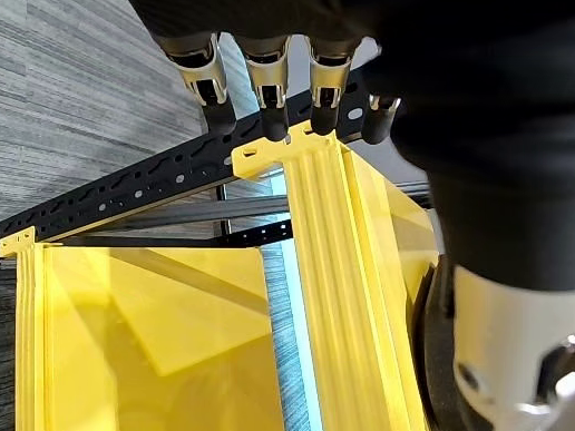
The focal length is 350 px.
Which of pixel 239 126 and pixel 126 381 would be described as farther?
pixel 126 381

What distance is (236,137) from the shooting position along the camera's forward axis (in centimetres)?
29.4

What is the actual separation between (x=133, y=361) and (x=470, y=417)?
48.0 centimetres

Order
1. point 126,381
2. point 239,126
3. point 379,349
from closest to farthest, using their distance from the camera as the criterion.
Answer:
point 379,349, point 239,126, point 126,381

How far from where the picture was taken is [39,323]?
40.0 cm

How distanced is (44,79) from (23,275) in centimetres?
45.3

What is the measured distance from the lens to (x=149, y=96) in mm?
916

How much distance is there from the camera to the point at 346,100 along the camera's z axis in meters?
0.248

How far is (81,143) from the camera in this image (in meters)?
0.722

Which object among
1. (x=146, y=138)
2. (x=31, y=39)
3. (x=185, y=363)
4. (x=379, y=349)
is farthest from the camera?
(x=146, y=138)

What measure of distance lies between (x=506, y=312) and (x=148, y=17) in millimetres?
100

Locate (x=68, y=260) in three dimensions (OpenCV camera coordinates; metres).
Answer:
(-0.275, 0.056, 0.439)

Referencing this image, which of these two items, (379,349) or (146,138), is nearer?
(379,349)

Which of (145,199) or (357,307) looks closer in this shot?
(357,307)

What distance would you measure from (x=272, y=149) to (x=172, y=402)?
1.378 feet

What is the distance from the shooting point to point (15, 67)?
0.640 metres

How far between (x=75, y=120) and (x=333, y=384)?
0.747 m

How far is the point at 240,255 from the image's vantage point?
71.6 cm

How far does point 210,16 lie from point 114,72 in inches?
35.46

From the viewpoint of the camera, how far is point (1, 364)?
520mm

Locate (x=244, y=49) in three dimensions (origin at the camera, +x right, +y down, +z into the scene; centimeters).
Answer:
(-1.5, -5.9, 12.5)

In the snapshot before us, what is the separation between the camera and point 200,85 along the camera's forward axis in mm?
131

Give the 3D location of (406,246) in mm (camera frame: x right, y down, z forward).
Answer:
(123, 33, 360)
